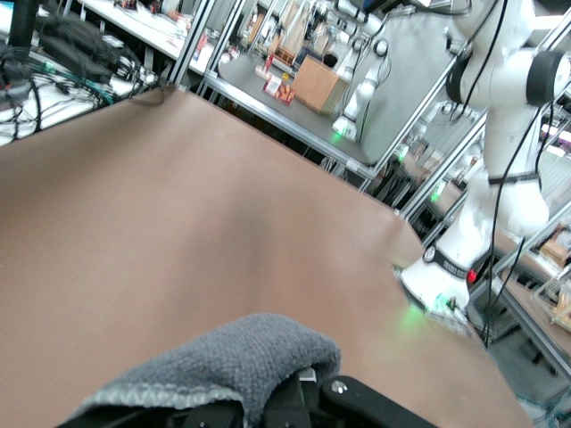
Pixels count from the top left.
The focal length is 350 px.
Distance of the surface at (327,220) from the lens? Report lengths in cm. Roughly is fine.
111 centimetres.

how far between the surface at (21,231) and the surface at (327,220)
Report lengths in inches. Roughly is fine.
32 inches.

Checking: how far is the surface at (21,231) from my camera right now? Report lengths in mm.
467 millimetres.

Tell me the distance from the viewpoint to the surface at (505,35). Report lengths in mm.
686 millimetres.

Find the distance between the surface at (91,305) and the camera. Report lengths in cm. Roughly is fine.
43 centimetres.

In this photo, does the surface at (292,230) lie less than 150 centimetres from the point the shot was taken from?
Yes.

